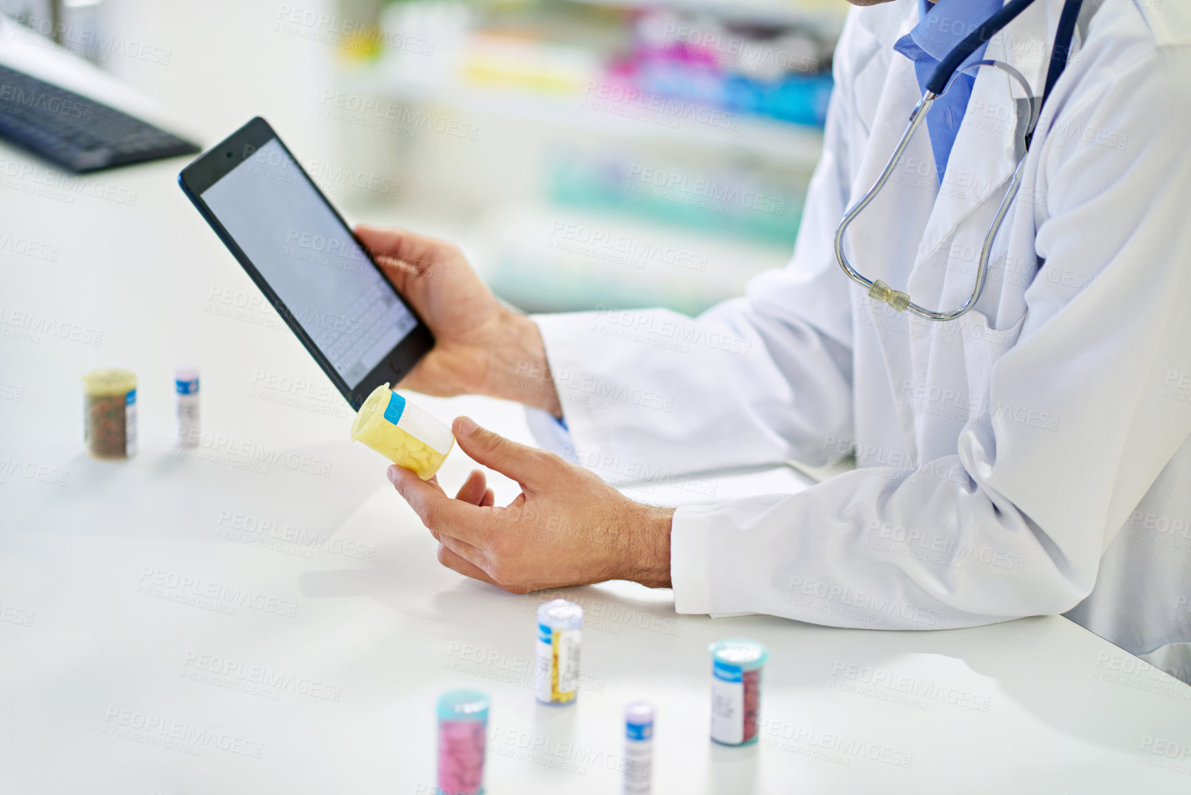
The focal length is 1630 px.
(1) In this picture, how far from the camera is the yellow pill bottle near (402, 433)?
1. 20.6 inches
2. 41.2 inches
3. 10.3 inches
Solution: 2.
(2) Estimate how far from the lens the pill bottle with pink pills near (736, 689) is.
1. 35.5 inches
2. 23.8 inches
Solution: 1.
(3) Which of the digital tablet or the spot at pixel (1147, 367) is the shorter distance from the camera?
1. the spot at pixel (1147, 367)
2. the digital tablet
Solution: 1.
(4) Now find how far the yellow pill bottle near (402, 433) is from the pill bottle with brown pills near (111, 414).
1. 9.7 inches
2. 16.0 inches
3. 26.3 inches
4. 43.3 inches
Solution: 1.
